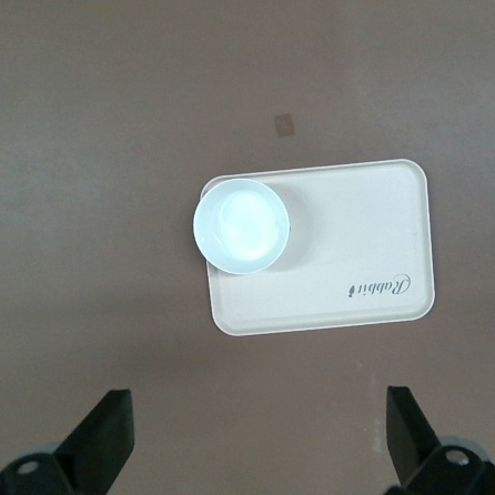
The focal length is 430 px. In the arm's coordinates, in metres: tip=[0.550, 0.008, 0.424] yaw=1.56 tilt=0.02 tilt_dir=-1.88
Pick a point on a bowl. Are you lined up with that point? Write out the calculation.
Bowl: at (242, 225)
Going straight down, the gripper lands at: (288, 253)
Gap right in the image ≈ -0.059 m
Gap up in the image ≈ 0.039 m
Image right, in the arm's axes = (cos(yaw), sin(yaw)) = (cos(1.56), sin(1.56)) = (0.011, 1.000)
Image up, in the arm's axes = (-sin(yaw), cos(yaw)) = (-1.000, 0.011)
Move = gap right · image right + gap up · image up = -0.059 · (0.011, 1.000) + 0.039 · (-1.000, 0.011) = (-0.040, -0.059) m
Goal = tip + move = (0.550, 0.008) + (-0.040, -0.059) = (0.510, -0.051) m
Length of the move = √((-0.040)² + (-0.059)²) = 0.071 m
Lined up (within 0.02 m)? 0.071 ≥ 0.02, so no
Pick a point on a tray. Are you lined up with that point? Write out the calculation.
Tray: at (351, 241)
Going straight down, the gripper lands at: (288, 253)
Gap right in the image ≈ 0.086 m
Gap up in the image ≈ 0.014 m
Image right, in the arm's axes = (cos(yaw), sin(yaw)) = (cos(1.56), sin(1.56)) = (0.011, 1.000)
Image up, in the arm's axes = (-sin(yaw), cos(yaw)) = (-1.000, 0.011)
Move = gap right · image right + gap up · image up = 0.086 · (0.011, 1.000) + 0.014 · (-1.000, 0.011) = (-0.013, 0.086) m
Goal = tip + move = (0.550, 0.008) + (-0.013, 0.086) = (0.537, 0.094) m
Length of the move = √((-0.013)² + 0.086²) = 0.087 m
Lined up (within 0.02 m)? 0.087 ≥ 0.02, so no
